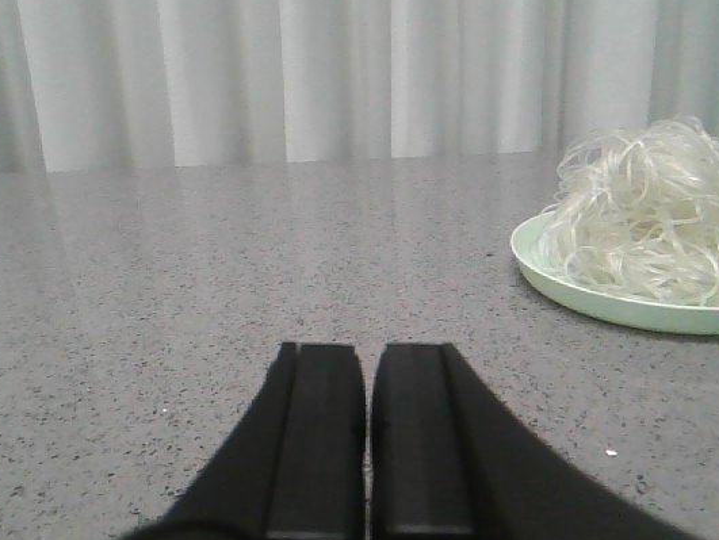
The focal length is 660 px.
**Question:** The spot at pixel (493,301) — depth? I need it in centimeters. Reply in plain English.
**Answer:** That's 39.8 cm.

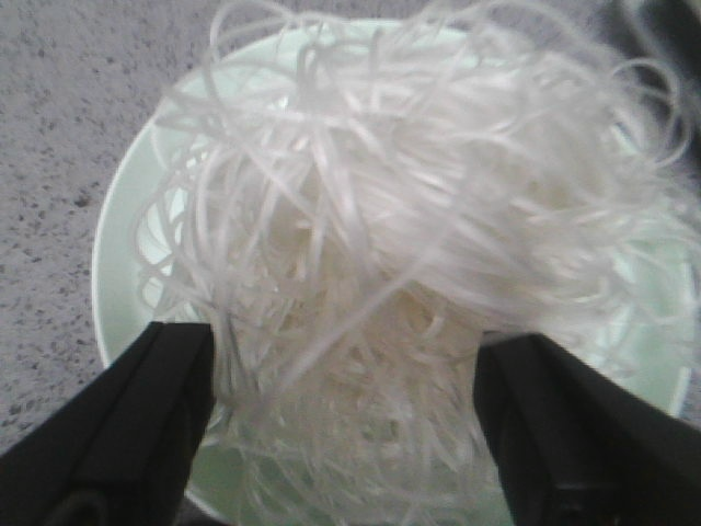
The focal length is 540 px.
**Question:** The spot at pixel (429,397) — depth? I need it in centimeters. Reply in plain English.
**Answer:** That's 12.5 cm.

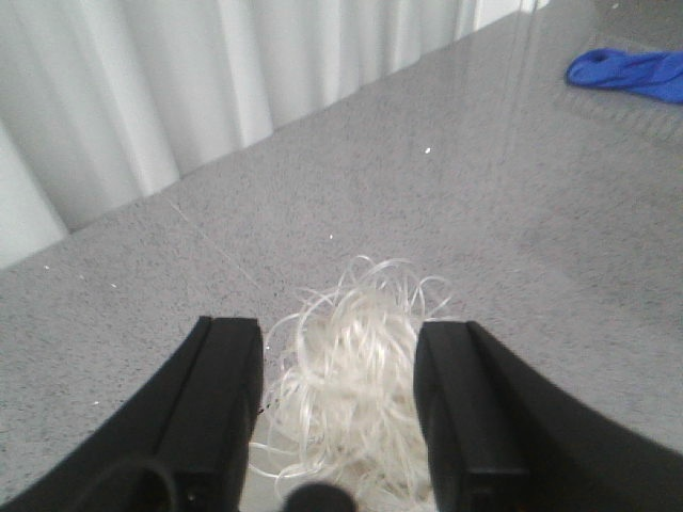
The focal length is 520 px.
**Question:** The spot at pixel (589,324) — depth? I need it in centimeters. Reply in plain English.
**Answer:** That's 43.2 cm.

